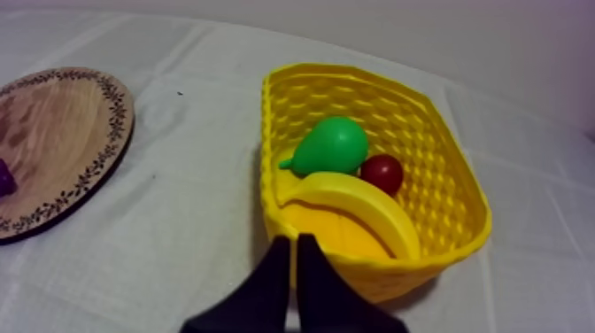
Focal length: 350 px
the small red fruit observed depth = 34.1 centimetres
banana position in the image = (372, 208)
the yellow basket at (451, 190) depth (from camera) = 29.4 centimetres
wooden board position in the image = (57, 146)
